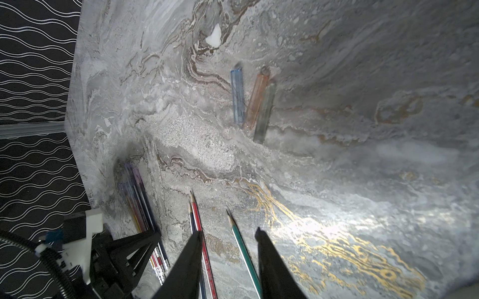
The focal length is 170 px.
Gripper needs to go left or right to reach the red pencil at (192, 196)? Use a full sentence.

With respect to the fingers, the red pencil at (192, 196) is located on the left.

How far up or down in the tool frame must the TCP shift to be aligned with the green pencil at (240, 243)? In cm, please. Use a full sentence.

The up/down move of the end effector in its own frame that lines it up with the green pencil at (240, 243) is 9.5 cm down.

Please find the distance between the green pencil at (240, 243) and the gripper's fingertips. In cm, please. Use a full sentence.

Right now, the green pencil at (240, 243) is 11.6 cm from the gripper tips.

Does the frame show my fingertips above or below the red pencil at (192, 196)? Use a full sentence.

The fingertips appear below the red pencil at (192, 196) in the frame.

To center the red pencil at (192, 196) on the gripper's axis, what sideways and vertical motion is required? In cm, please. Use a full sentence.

The in-plane displacement from the gripper axis to the red pencil at (192, 196) amounts to 5.8 cm left and 7.7 cm down.

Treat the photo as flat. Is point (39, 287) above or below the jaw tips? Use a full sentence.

Point (39, 287) appears below the jaw tips in the photo.

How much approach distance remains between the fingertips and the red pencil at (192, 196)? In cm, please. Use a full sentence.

In the pointing direction, the distance still to close between the jaws and the red pencil at (192, 196) is 11.9 cm.

